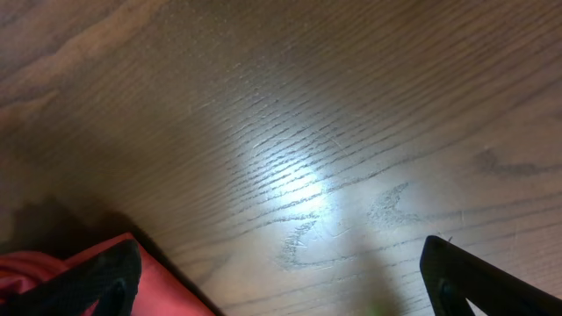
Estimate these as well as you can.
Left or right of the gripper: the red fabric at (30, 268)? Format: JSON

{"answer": "left"}

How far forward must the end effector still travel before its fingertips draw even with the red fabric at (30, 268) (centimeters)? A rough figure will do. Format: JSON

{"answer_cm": 9}

